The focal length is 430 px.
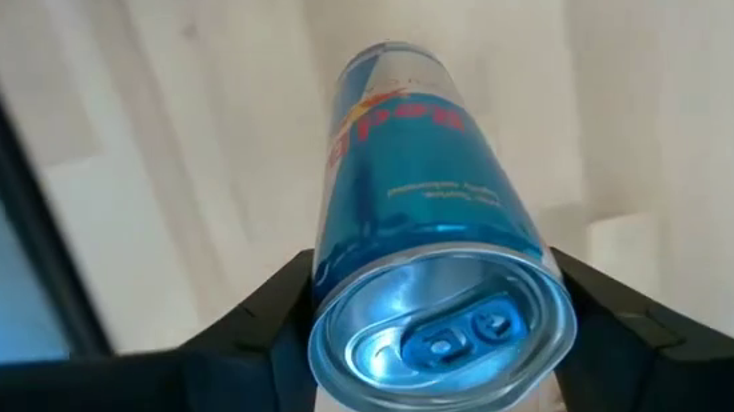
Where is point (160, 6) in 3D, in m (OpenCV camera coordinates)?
(-0.114, -0.111, 0.245)

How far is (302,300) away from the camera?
80 mm

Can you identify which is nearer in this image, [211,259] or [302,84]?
[302,84]

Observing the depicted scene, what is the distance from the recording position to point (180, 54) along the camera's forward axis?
0.251 m

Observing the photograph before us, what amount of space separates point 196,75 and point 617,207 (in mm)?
263

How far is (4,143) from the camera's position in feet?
0.891

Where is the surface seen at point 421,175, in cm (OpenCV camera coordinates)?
(1.1, -0.6, 8.5)

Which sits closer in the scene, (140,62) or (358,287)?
(358,287)

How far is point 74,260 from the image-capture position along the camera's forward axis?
292 millimetres

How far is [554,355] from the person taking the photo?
0.265 ft

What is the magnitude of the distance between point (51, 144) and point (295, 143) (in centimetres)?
15.0

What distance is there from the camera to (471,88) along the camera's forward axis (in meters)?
0.245

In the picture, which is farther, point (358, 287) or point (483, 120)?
point (483, 120)

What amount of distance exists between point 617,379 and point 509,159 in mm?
200

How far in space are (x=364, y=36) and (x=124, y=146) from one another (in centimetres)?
15.8

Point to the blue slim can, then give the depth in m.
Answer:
(422,254), 0.071 m

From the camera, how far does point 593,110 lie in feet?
0.800

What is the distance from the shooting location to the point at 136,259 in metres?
0.289
